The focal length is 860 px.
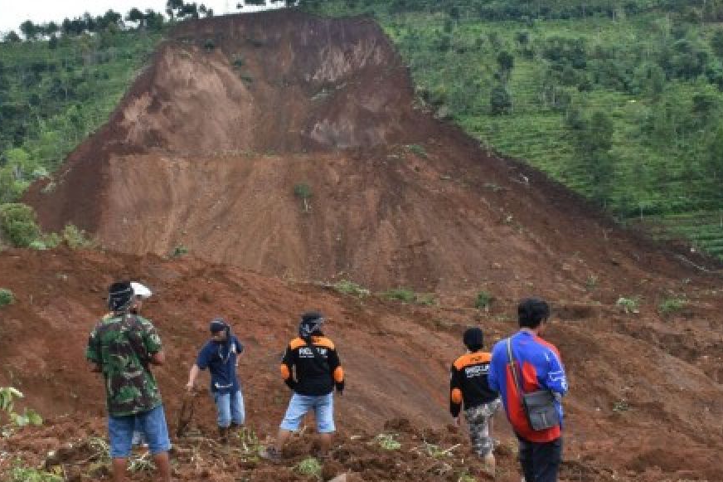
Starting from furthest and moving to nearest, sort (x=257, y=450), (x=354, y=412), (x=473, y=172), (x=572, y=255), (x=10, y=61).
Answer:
(x=10, y=61)
(x=473, y=172)
(x=572, y=255)
(x=354, y=412)
(x=257, y=450)

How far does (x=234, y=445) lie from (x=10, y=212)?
51.7ft

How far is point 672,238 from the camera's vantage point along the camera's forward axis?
2731 centimetres

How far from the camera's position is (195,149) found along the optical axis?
132 feet

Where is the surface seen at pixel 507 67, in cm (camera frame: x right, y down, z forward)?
(679, -806, 4019)

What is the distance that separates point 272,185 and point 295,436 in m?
24.0

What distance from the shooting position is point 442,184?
1173 inches

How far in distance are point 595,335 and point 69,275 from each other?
10.1 m

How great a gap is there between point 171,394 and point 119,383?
6334 mm

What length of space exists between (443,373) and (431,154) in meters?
18.9

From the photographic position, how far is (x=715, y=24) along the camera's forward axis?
175ft

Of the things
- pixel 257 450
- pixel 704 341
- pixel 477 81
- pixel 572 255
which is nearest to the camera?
pixel 257 450

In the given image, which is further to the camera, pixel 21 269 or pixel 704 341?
pixel 704 341

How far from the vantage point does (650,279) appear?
24.4 metres

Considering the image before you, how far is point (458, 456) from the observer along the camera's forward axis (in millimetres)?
6934

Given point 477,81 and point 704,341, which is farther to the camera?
point 477,81

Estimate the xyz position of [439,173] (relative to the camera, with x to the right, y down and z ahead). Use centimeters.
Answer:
(277, -241, 3085)

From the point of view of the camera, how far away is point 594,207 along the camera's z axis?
29.3 meters

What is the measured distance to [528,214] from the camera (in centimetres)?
2807

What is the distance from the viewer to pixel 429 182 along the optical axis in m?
29.8

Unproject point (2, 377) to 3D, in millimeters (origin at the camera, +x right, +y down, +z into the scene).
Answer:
(-4775, 1813, 11165)

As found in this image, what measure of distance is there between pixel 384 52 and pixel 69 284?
35178 millimetres

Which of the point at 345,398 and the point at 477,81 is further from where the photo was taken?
the point at 477,81
